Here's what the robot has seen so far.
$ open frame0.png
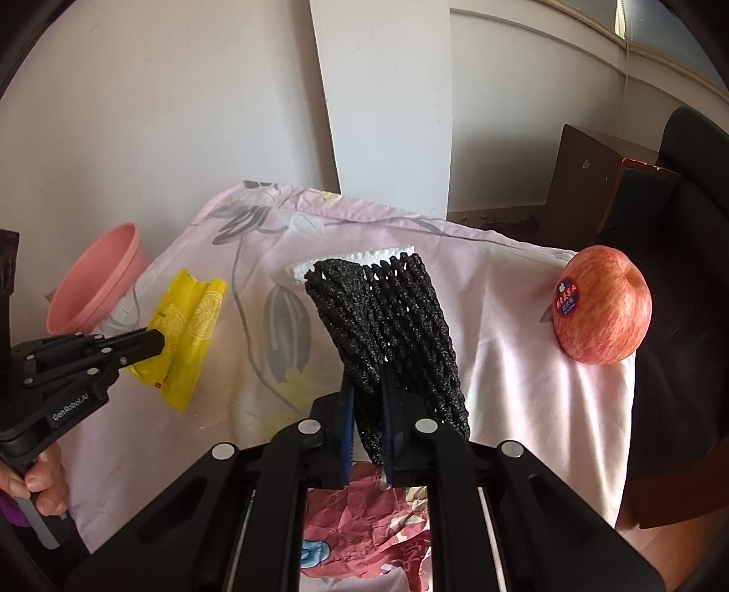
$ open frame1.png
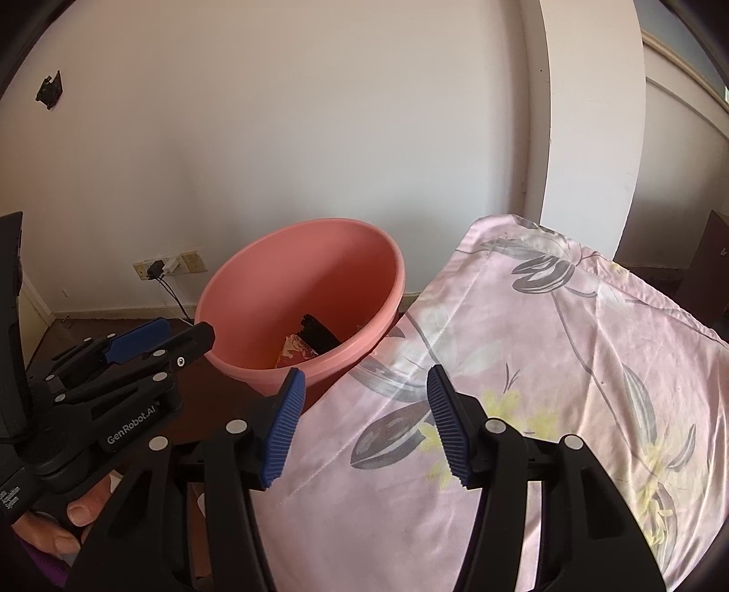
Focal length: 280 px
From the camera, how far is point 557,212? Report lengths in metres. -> approx. 0.481 m
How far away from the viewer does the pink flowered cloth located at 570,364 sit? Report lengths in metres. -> approx. 0.185 m
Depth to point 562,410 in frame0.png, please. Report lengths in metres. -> approx. 0.137 m
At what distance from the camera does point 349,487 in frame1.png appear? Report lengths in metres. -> approx. 0.154 m
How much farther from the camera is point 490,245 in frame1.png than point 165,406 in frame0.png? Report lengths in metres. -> 0.135 m
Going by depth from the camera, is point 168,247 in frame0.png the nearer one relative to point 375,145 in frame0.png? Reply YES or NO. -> YES
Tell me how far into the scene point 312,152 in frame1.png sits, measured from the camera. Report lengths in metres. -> approx. 0.574 m
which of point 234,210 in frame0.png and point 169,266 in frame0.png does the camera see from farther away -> point 234,210 in frame0.png
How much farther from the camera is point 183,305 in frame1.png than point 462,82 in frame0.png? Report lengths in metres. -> 0.412 m
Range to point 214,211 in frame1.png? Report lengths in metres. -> approx. 0.704 m
